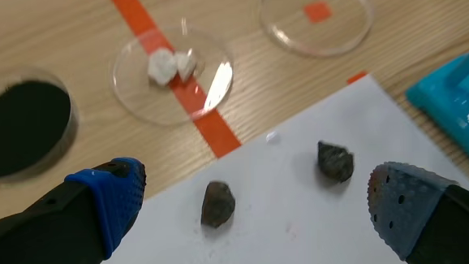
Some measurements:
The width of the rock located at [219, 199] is 19 mm.
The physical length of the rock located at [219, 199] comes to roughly 27 mm.
